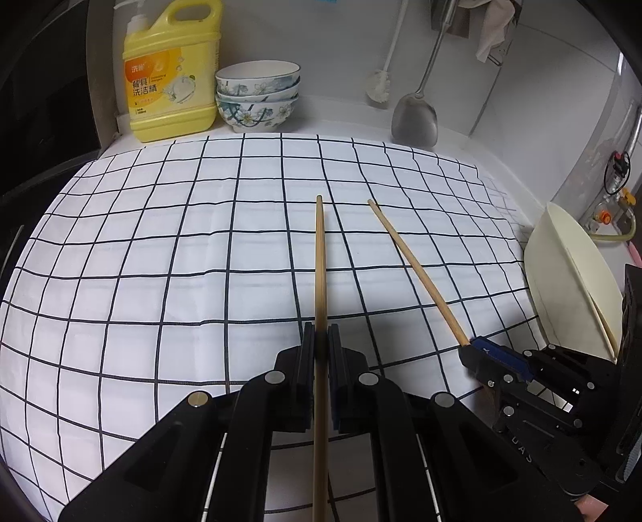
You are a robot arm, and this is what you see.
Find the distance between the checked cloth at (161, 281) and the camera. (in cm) ~15.1 cm.
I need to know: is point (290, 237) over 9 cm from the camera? Yes.
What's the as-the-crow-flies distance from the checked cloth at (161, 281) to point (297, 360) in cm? ~12.6 cm.
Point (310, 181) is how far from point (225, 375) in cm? ~20.0 cm.
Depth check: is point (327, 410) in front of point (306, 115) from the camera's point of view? Yes.
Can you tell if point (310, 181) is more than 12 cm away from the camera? Yes.
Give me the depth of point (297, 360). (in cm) ~8.9 cm.
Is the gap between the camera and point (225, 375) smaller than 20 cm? Yes.
